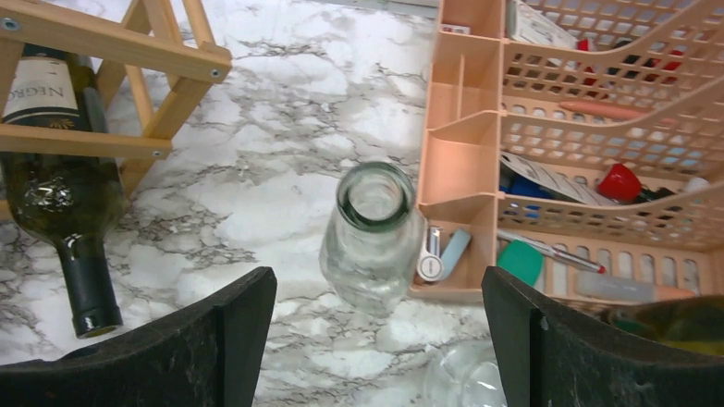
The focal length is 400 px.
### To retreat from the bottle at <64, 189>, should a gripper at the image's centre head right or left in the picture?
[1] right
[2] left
[1]

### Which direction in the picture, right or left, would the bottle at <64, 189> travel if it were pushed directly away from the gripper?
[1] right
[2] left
[2]

